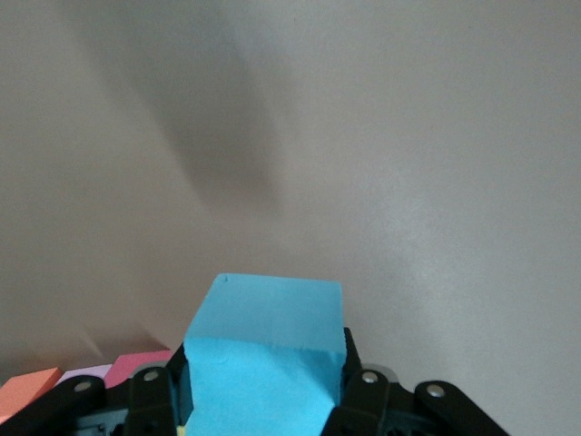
please estimate depth for the orange block near x=27, y=394 Answer: From where the picture was taken, the orange block near x=27, y=394 is about 359 millimeters away.
please estimate depth for the sky-blue block near x=268, y=318 Answer: From where the picture was taken, the sky-blue block near x=268, y=318 is about 140 millimeters away.
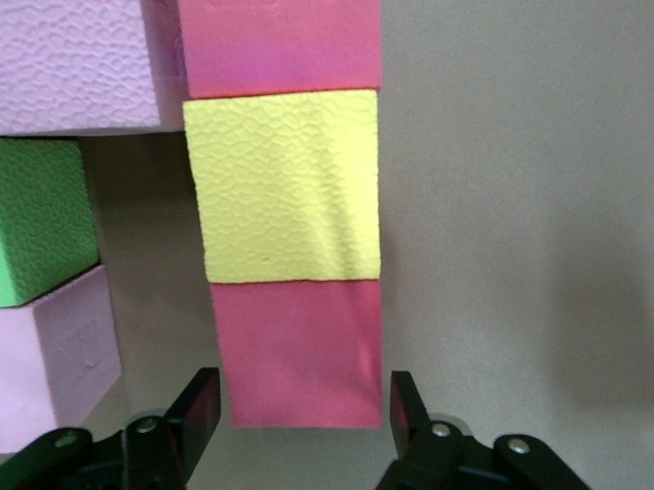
please estimate depth for the red block near x=298, y=352 Answer: From where the picture was taken, the red block near x=298, y=352 is about 144 millimeters away.
please estimate depth for the surface at x=372, y=143 Answer: From where the picture was taken, the surface at x=372, y=143 is about 121 millimeters away.
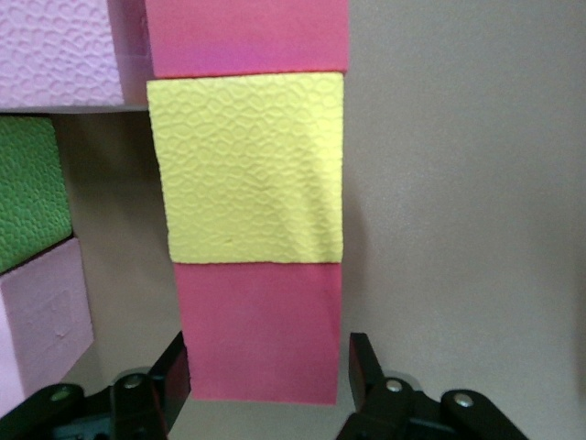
please estimate depth for the yellow block near x=248, y=169 Answer: From where the picture was taken, the yellow block near x=248, y=169 is about 113 millimeters away.
please estimate depth for the surface at x=477, y=324 Answer: From where the picture was taken, the surface at x=477, y=324 is about 188 millimeters away.
